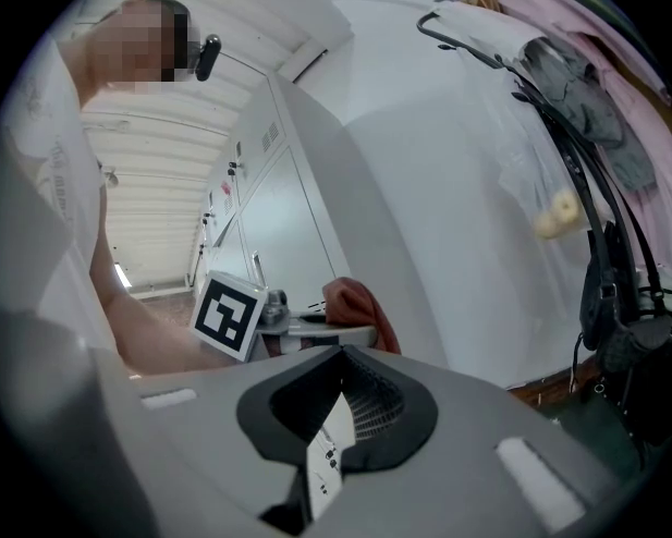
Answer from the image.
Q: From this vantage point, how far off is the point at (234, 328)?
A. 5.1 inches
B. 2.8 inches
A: A
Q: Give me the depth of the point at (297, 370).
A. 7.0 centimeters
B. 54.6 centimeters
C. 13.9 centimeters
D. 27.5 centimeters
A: A
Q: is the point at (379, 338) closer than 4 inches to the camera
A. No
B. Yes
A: A
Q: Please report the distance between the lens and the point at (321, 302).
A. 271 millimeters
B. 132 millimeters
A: A
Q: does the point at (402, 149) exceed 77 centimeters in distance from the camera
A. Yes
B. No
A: B
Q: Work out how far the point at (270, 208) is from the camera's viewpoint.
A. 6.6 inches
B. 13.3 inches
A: B
